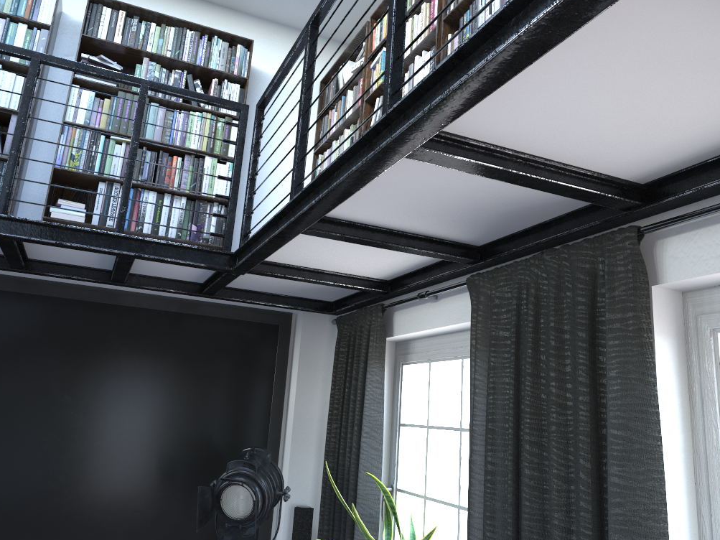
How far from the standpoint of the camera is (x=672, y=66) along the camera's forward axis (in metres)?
1.32

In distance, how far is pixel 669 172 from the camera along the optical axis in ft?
6.07

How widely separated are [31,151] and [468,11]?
2706 millimetres

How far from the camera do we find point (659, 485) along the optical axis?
1.79 metres

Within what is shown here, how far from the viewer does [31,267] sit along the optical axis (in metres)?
3.65

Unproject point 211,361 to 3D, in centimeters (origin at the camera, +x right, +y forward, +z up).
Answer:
(-96, 413, -59)

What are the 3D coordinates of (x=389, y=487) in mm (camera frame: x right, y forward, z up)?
(162, 3547, -1194)

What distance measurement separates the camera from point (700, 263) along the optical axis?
1.82m

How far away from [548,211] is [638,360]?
62 cm

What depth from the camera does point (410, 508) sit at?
3399 mm

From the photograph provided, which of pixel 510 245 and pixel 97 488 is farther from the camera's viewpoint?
pixel 97 488

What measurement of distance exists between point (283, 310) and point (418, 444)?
139cm

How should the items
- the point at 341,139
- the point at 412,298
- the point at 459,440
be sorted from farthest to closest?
the point at 341,139 > the point at 412,298 > the point at 459,440

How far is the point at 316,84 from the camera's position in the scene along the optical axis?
15.3 feet

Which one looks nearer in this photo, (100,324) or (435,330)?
(435,330)

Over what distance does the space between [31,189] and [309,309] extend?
1846 mm

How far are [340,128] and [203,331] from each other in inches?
62.6

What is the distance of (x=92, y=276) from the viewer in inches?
148

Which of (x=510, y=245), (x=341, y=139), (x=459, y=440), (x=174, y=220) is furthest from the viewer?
(x=341, y=139)

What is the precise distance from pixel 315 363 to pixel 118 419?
1.26 metres

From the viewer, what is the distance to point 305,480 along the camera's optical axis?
412cm

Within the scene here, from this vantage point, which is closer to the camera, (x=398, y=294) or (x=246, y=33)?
(x=398, y=294)

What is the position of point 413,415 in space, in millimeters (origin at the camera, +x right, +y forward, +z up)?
(294, 3517, -794)
